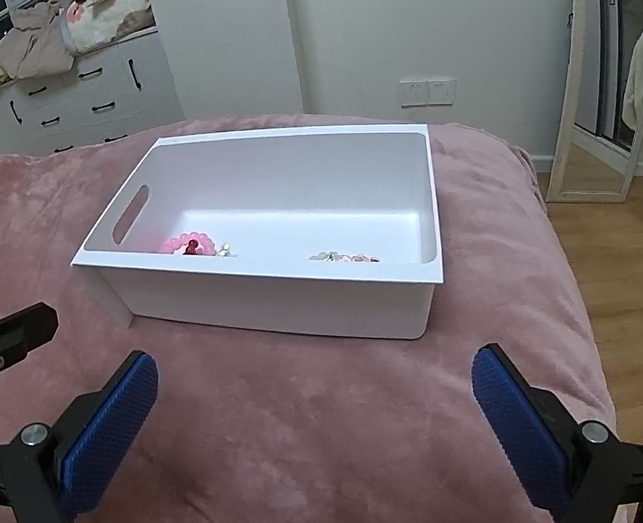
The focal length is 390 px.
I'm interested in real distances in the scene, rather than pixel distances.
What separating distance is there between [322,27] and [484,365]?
3.782 feet

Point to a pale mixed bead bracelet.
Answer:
[346, 255]

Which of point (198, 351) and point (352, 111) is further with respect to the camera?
point (352, 111)

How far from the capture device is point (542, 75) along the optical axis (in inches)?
40.59

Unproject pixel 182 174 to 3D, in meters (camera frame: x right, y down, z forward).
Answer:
(-0.156, -0.097, 0.413)

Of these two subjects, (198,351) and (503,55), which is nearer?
(198,351)

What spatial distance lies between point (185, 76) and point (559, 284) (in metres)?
1.095

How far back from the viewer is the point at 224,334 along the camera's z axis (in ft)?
1.106

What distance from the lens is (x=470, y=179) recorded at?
0.415m

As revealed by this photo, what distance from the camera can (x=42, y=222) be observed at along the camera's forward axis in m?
0.487

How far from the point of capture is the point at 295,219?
0.425 metres

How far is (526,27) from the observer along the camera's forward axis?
3.025 ft

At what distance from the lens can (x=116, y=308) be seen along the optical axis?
0.343 m

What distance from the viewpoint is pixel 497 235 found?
1.144 ft

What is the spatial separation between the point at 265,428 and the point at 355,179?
9.77 inches

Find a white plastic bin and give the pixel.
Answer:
[279,308]

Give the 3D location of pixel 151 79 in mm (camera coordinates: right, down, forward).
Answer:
(-679, -715, 1333)

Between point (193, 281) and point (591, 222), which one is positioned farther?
point (591, 222)

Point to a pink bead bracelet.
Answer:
[183, 243]

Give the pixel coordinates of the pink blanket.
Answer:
(317, 483)

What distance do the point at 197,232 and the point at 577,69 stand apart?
3.750ft
